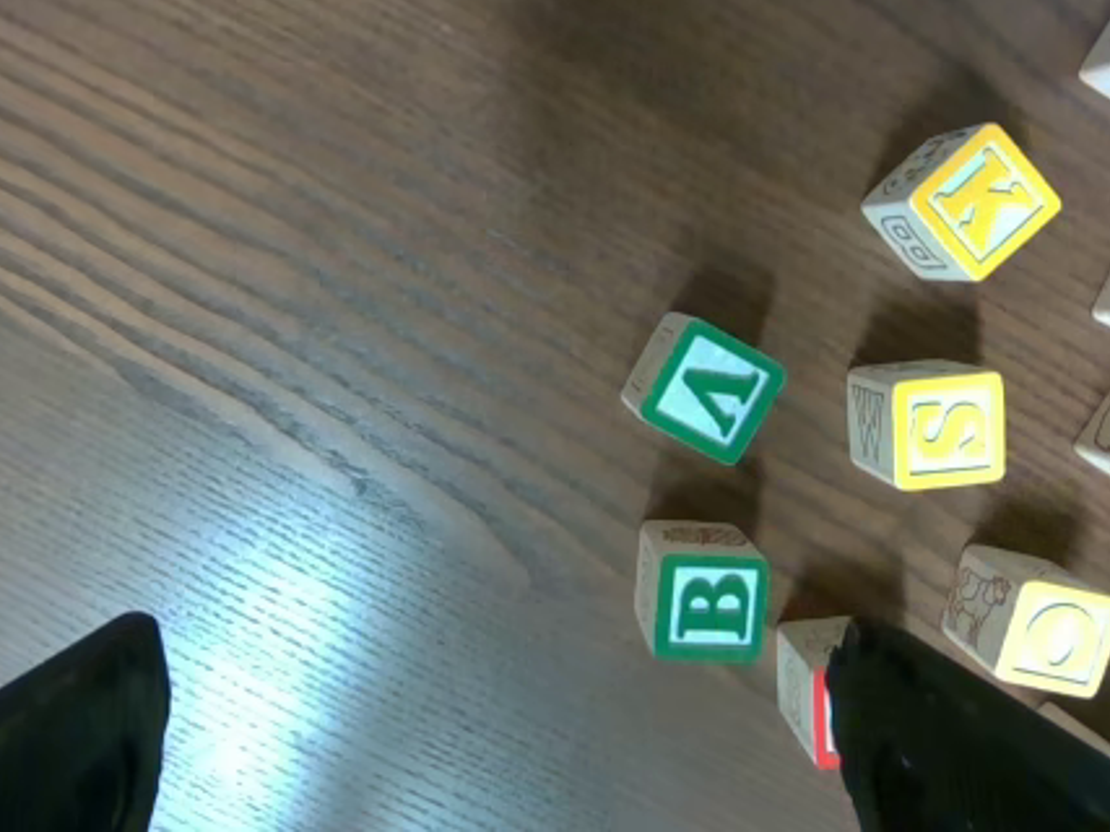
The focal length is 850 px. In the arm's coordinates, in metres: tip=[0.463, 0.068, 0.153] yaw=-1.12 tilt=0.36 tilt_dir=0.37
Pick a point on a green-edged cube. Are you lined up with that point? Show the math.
Green-edged cube: at (703, 388)
Going straight down, the gripper lands at: (473, 427)
Offset right in the image ≈ 0.060 m
Offset up in the image ≈ 0.016 m
Image right, in the arm's axes = (cos(yaw), sin(yaw)) = (cos(-1.12), sin(-1.12)) = (0.436, -0.900)
Image up, in the arm's axes = (-sin(yaw), cos(yaw)) = (0.900, 0.436)
Move = offset right × image right + offset up × image up = 0.060 × (0.436, -0.900) + 0.016 × (0.900, 0.436) = (0.041, -0.047) m
Goal = tip + move = (0.463, 0.068) + (0.041, -0.047) = (0.504, 0.021) m
Length of the move = √(0.041² + (-0.047)²) = 0.062 m
Lined up (within 0.02 m)? 0.062 ≥ 0.02, so no
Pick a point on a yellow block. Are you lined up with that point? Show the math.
Yellow block: at (1067, 620)
Going straight down, the gripper lands at: (473, 427)
Offset right in the image ≈ 0.164 m
Offset up in the image ≈ -0.048 m
Image right, in the arm's axes = (cos(yaw), sin(yaw)) = (cos(-1.12), sin(-1.12)) = (0.436, -0.900)
Image up, in the arm's axes = (-sin(yaw), cos(yaw)) = (0.900, 0.436)
Move = offset right × image right + offset up × image up = 0.164 × (0.436, -0.900) + (-0.048) × (0.900, 0.436) = (0.028, -0.169) m
Goal = tip + move = (0.463, 0.068) + (0.028, -0.169) = (0.491, -0.101) m
Length of the move = √(0.028² + (-0.169)²) = 0.171 m
Lined up (within 0.02 m)? 0.171 ≥ 0.02, so no
